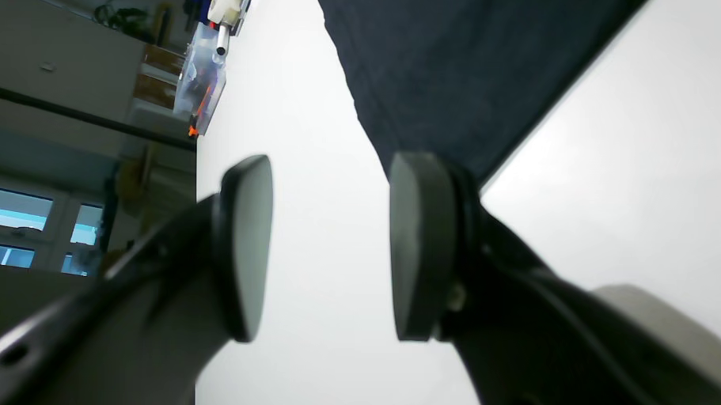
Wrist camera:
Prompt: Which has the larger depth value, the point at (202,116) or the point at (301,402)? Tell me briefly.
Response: The point at (202,116), by depth.

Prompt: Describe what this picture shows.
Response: Two dark gripper fingers reach over a white surface with a piece of dark cloth on it, and part of a room with windows can be seen on the left.

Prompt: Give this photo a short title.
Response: Gripper above a white table

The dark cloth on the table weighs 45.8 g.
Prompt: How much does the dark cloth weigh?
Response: The dark cloth weighs 45.8 g.

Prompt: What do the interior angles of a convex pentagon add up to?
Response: 540 degrees

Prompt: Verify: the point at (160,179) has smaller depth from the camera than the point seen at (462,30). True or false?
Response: false

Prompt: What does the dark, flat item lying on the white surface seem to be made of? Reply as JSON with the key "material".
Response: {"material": "fabric"}

